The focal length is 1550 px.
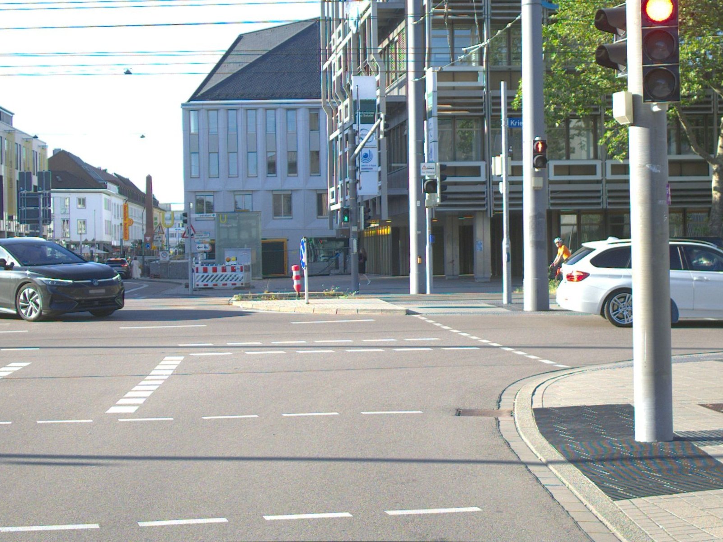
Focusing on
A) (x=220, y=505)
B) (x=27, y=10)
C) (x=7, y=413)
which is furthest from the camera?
(x=27, y=10)

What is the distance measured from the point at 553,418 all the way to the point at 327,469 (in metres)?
3.51

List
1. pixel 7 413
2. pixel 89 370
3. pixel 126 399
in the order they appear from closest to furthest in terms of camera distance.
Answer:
pixel 7 413 < pixel 126 399 < pixel 89 370

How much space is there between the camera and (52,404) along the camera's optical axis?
14534 millimetres

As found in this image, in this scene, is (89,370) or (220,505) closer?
(220,505)

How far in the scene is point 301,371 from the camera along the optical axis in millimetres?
18248

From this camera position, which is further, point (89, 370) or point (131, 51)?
point (131, 51)

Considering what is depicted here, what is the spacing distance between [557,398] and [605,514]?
613 centimetres

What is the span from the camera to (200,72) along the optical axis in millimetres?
37092

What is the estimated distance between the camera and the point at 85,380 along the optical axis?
17.0m

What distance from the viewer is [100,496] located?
9.25 m

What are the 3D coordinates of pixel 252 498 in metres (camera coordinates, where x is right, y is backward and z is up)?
(-0.64, -9.08, -1.33)

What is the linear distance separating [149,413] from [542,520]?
5890 mm

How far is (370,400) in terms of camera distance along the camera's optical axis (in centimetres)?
1469

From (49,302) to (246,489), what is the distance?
1980 centimetres

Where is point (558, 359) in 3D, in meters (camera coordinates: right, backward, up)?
(2.50, -19.66, -1.11)

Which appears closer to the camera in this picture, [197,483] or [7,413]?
[197,483]

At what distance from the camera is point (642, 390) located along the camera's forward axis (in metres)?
15.3

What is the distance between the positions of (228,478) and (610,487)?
243 centimetres

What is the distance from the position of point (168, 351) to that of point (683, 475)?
12204 mm

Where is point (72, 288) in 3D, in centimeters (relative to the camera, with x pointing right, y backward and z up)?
(-533, -2852, -32)

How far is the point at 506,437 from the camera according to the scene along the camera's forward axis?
39.4ft

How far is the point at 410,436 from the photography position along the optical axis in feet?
39.7
